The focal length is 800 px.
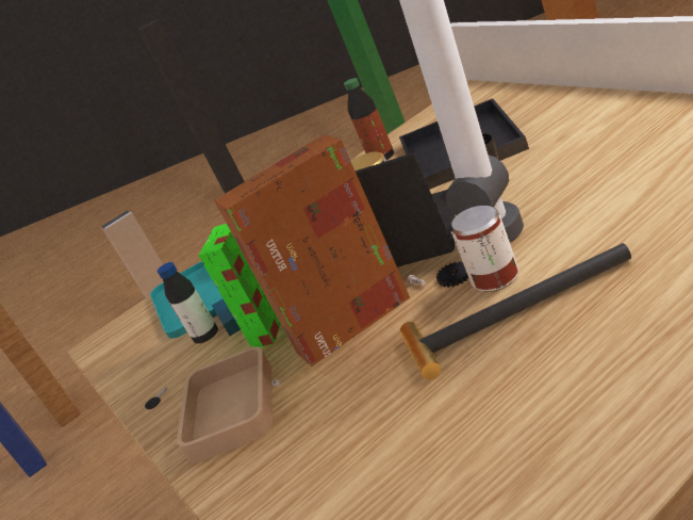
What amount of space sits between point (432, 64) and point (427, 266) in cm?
33.8

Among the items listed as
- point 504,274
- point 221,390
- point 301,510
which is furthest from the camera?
point 221,390

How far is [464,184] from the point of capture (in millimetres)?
1218

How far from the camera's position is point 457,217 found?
1.168 meters

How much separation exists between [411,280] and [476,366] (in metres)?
0.252

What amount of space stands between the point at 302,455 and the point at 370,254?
0.316m

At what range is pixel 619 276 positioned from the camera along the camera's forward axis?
3.570ft

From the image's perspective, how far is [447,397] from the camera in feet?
3.353

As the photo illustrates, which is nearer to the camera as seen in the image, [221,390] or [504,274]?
[504,274]

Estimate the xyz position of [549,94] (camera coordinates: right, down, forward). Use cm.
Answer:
(43.3, -35.3, 168.3)

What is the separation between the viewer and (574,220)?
124.7 cm

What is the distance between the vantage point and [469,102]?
1170mm

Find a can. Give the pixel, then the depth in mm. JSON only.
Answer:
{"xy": [484, 248], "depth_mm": 1131}

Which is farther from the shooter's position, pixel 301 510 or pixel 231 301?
pixel 231 301

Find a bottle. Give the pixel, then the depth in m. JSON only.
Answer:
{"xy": [187, 304], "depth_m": 1.346}

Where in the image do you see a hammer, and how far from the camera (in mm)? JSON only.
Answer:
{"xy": [504, 309], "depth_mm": 1094}

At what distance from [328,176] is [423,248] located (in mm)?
261

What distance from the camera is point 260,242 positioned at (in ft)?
3.607

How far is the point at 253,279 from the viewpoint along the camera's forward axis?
1.278 m

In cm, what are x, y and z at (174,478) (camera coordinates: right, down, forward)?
(-23.7, 30.1, 110.5)
